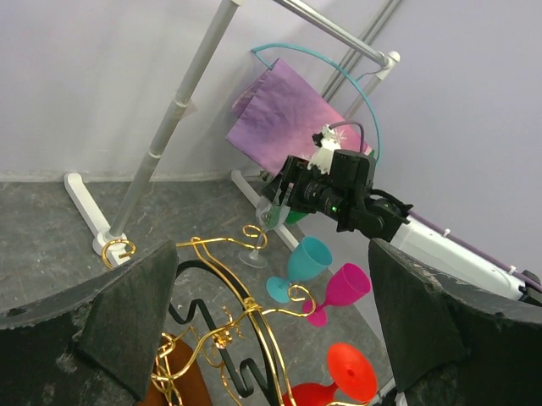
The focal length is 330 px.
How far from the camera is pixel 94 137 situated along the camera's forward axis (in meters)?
0.676

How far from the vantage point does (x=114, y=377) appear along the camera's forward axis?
91mm

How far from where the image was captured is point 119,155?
2.445ft

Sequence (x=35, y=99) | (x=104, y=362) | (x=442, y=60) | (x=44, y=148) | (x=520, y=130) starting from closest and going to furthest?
1. (x=104, y=362)
2. (x=35, y=99)
3. (x=44, y=148)
4. (x=520, y=130)
5. (x=442, y=60)

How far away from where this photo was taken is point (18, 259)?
1.812ft

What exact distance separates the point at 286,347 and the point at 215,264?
0.395m

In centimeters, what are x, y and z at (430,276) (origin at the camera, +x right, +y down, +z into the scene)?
(4.6, 2.2, 9.9)

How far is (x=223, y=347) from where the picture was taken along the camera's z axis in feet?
1.366

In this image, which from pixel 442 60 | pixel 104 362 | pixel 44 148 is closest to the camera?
pixel 104 362

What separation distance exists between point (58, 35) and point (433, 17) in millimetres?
797

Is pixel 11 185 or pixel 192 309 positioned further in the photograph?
pixel 11 185

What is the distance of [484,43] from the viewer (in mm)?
727

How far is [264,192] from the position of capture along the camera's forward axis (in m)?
0.678

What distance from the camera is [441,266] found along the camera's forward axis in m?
0.483

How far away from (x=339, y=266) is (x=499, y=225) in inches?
17.48

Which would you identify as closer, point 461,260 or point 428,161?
point 461,260

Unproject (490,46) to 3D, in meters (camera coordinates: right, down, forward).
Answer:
(0.472, -0.343, 0.720)

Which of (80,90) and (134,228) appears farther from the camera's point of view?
(134,228)

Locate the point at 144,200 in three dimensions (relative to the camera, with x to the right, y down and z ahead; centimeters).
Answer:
(-31.8, -0.4, 79.6)

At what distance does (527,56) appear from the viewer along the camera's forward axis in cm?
67.9

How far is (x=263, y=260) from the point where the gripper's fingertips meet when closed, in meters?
0.737

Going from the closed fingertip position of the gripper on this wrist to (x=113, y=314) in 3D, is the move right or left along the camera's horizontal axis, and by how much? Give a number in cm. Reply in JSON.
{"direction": "left", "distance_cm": 4.2}

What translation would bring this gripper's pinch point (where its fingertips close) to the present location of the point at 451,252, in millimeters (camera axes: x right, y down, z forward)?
(254, 53, 322)

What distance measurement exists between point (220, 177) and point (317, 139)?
47.4 cm

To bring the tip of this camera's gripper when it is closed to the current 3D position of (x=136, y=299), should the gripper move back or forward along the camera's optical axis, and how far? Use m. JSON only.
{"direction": "back", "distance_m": 0.044}

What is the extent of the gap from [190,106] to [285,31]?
1.255ft

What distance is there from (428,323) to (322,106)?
2.345 ft
